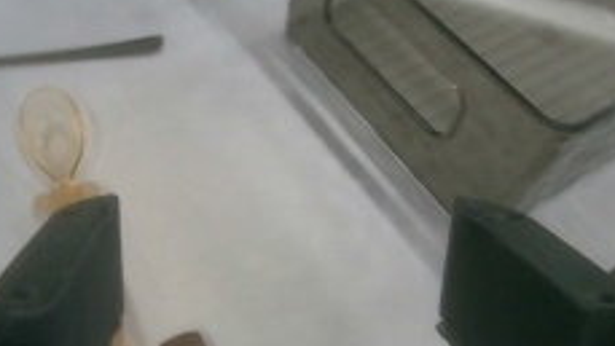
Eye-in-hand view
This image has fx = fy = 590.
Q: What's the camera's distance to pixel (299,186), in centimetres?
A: 26.3
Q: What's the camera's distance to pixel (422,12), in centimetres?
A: 22.2
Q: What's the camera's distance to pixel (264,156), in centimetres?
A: 27.0
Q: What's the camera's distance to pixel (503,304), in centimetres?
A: 8.7
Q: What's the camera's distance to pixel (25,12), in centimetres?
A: 30.3
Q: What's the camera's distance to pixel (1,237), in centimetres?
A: 22.8
